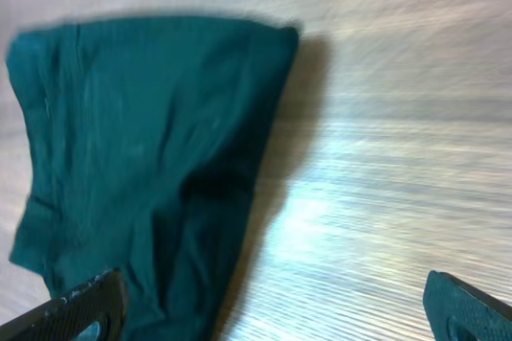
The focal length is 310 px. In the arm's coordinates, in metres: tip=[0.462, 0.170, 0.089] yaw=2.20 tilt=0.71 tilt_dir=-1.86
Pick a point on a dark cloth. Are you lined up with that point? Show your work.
Dark cloth: pixel (147, 92)
Spot straight below the gripper: (359, 248)
Gap right in the image ≈ -0.131 m
Gap up in the image ≈ 0.102 m
Image right, in the arm's axes = (cos(yaw), sin(yaw)) = (cos(2.20), sin(2.20)) = (-0.589, 0.808)
Image up, in the arm's axes = (-sin(yaw), cos(yaw)) = (-0.808, -0.589)
Move = gap right × image right + gap up × image up = -0.131 × (-0.589, 0.808) + 0.102 × (-0.808, -0.589) = (-0.005, -0.166) m
Target = tip + move = (0.462, 0.170) + (-0.005, -0.166) = (0.457, 0.004) m
Length of the move = √((-0.005)² + (-0.166)²) = 0.166 m
Lined up (within 0.02 m)? 0.166 ≥ 0.02, so no
